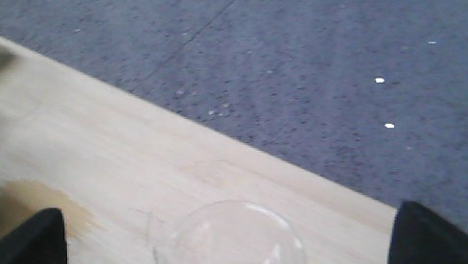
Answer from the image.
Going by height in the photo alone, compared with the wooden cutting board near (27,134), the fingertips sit lower.
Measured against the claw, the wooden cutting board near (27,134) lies left.
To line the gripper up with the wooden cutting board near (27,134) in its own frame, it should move 4.9 inches left and 1.8 inches down.
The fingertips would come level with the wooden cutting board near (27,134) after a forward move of 6.7 inches.
